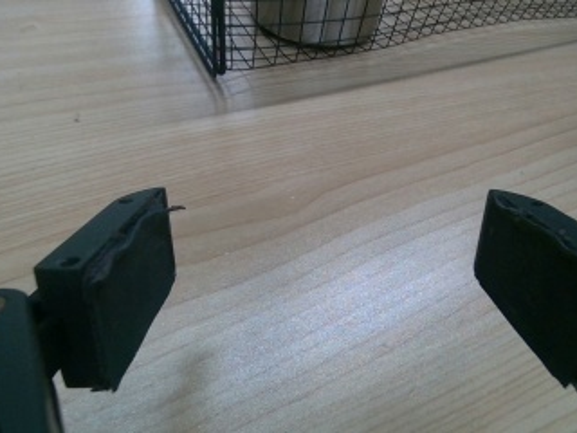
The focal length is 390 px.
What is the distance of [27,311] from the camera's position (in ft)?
0.220

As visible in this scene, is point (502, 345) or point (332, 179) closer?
point (502, 345)

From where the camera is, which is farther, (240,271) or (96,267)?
(240,271)

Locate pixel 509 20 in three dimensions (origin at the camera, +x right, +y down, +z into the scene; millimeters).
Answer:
(176, -156, 304)

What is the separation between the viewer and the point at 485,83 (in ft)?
0.803

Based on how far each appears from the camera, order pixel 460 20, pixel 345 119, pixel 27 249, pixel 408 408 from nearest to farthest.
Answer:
pixel 408 408 → pixel 27 249 → pixel 345 119 → pixel 460 20

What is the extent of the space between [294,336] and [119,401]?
0.190 ft

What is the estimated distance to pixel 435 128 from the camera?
21.3 cm

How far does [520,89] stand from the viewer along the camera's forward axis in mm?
245

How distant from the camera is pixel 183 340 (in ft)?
0.435

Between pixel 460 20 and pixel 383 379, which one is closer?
pixel 383 379

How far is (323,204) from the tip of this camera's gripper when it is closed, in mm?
63

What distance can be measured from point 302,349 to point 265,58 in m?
0.175

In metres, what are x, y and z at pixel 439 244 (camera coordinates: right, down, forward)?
(0.065, 0.012, 0.166)

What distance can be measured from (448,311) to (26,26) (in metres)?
0.276

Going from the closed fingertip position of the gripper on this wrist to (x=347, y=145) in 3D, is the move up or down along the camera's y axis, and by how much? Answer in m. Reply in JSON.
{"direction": "up", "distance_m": 0.038}

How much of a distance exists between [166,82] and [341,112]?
0.097m

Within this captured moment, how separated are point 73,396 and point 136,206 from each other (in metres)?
0.071

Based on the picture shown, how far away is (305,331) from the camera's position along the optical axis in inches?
5.44

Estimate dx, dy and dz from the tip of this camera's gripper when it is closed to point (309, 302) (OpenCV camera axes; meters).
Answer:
(-0.006, 0.030, 0.034)

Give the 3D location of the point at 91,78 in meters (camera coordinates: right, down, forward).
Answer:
(-0.105, -0.073, 0.211)

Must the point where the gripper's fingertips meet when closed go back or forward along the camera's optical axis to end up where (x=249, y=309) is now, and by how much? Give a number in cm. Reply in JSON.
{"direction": "forward", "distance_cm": 3.0}

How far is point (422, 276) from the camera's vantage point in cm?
15.6

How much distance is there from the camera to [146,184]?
0.171m

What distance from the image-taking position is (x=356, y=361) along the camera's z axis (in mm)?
133

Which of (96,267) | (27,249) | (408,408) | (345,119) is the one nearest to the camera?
(96,267)

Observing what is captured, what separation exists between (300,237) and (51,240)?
3.76 inches
